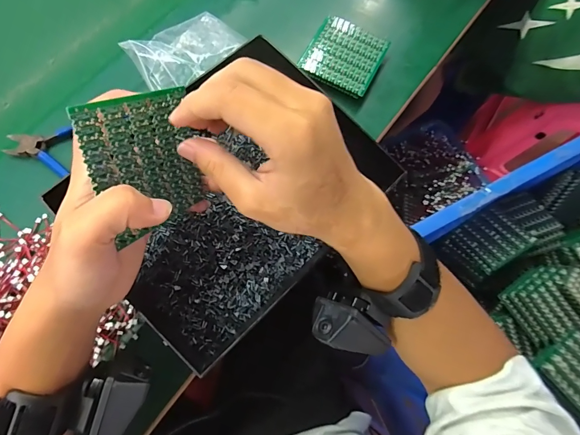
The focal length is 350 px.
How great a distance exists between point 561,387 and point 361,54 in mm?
456

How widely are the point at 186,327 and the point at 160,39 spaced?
0.303 metres

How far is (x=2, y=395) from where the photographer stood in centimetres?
18.8

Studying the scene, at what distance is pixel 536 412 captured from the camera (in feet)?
0.858

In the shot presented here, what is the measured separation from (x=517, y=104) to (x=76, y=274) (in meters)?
1.287

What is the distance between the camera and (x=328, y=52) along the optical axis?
42.1cm

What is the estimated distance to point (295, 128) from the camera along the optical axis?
6.67 inches

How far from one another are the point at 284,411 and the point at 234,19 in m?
0.507

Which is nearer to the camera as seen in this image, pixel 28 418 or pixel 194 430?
pixel 28 418

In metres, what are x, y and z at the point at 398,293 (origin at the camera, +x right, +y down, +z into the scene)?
(0.070, 0.049, 0.237)

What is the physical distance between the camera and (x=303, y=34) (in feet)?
1.535

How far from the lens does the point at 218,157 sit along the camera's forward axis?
0.199m

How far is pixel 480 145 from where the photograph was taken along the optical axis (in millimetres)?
1095

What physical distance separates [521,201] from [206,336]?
0.591m

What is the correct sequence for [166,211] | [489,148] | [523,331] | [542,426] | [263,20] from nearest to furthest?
[166,211], [542,426], [263,20], [523,331], [489,148]

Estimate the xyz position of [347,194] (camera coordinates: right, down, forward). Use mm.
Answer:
(32, -14, 207)

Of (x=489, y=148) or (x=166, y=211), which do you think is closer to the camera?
(x=166, y=211)

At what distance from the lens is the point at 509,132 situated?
102.5 centimetres

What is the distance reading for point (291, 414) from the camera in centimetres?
45.9

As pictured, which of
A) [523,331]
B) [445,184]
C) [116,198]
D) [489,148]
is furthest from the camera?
[489,148]

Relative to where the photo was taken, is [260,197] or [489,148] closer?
[260,197]

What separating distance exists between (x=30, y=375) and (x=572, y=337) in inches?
23.09

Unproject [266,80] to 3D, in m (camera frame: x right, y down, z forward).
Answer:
(-0.013, -0.072, 0.186)
